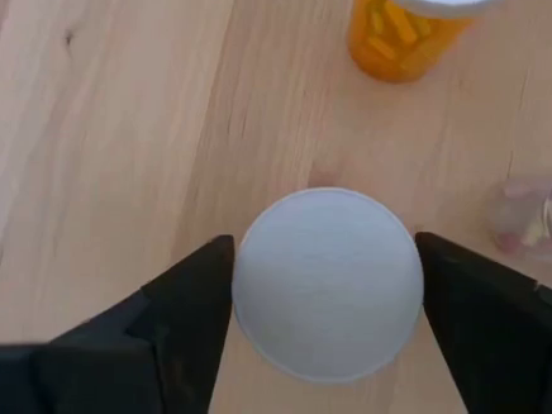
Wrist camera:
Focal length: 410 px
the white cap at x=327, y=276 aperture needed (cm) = 4.3
